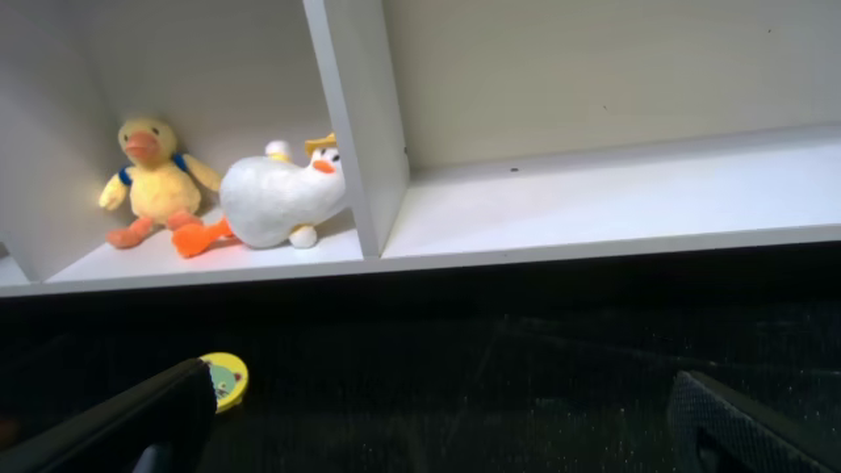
**The yellow plush duck located at (164,195) within 0.59 m of the fingers' ends?**
Yes

**Along the direction of approach, how far does the white duck plush located at (281,197) lie ahead of the tips?**
0.242 m

**The white duck plush located at (281,197) — left of the gripper or not?**
Yes

